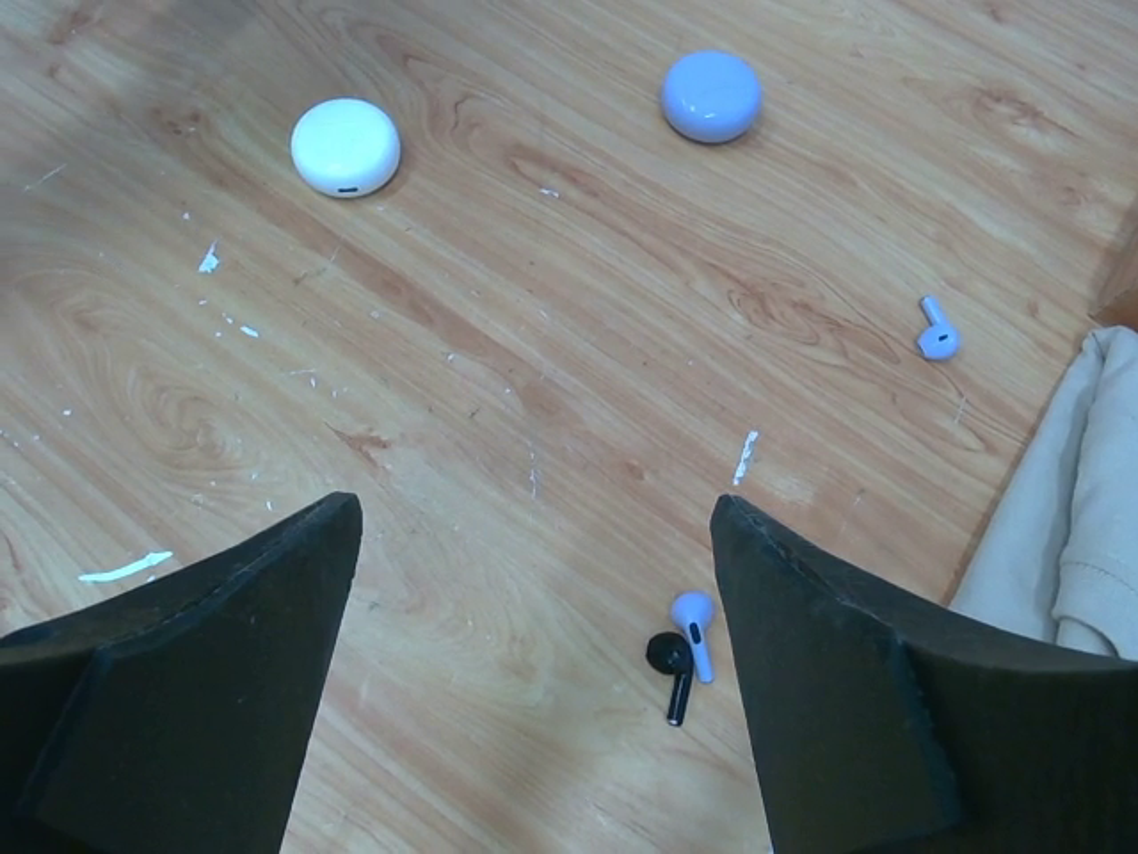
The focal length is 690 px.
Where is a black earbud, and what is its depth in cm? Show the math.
Location: (669, 653)
Edges: (662, 634), (686, 703)
Apparent size = sqrt((686 - 662)^2 + (703 - 634)^2) = 73 px
Actual size: about 2.6 cm
Depth = focal length * actual size / apparent size = 690 * 2.6 / 73 = 24.6 cm
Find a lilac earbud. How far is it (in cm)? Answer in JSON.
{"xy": [694, 609], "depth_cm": 25.9}
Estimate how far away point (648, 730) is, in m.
0.25
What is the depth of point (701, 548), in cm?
27.8
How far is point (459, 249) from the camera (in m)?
0.32
